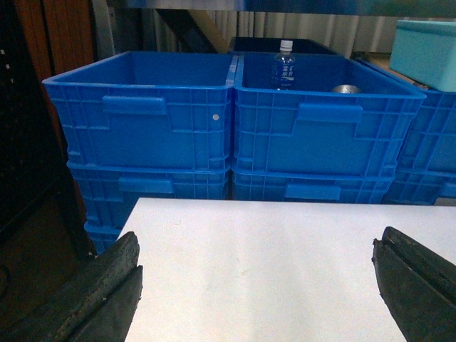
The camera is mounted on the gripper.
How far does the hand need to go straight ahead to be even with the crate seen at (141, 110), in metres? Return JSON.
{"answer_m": 0.387}
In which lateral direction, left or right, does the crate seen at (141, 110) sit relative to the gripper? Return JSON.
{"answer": "left"}
